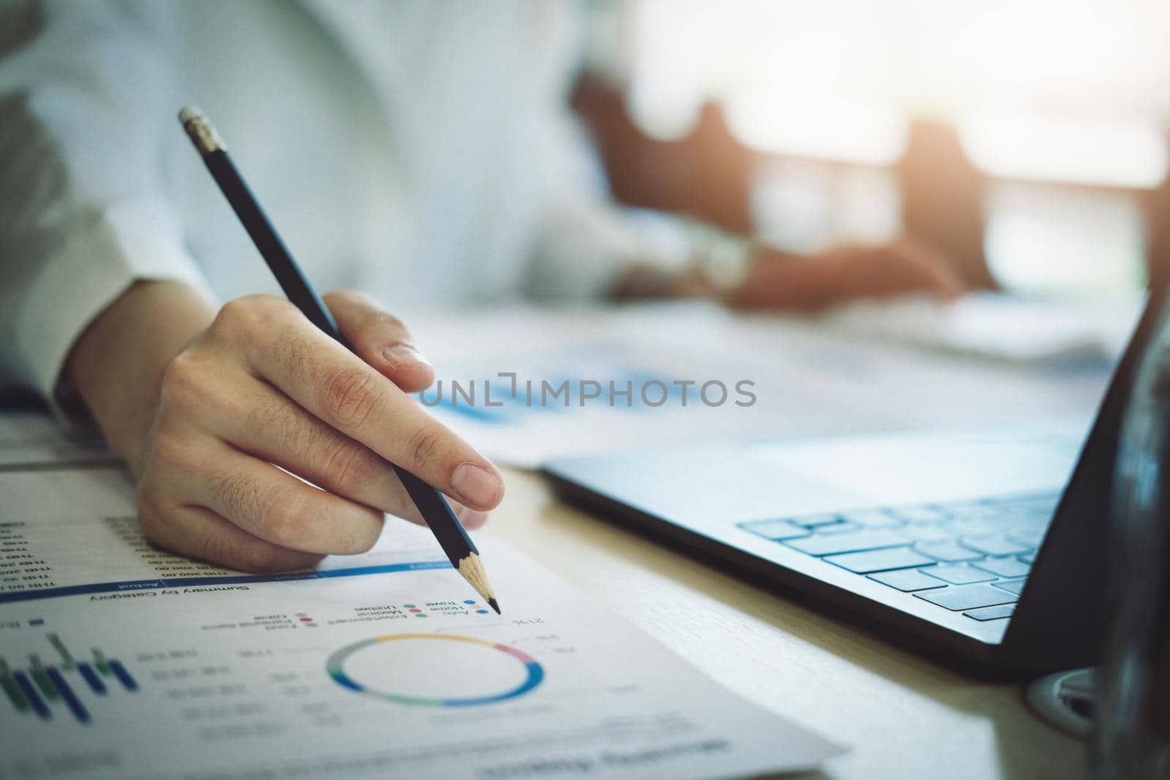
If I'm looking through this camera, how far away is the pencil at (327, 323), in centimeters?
48.0 centimetres

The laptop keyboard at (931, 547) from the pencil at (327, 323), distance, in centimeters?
21.1 centimetres

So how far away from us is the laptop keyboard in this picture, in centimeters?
49.5 centimetres

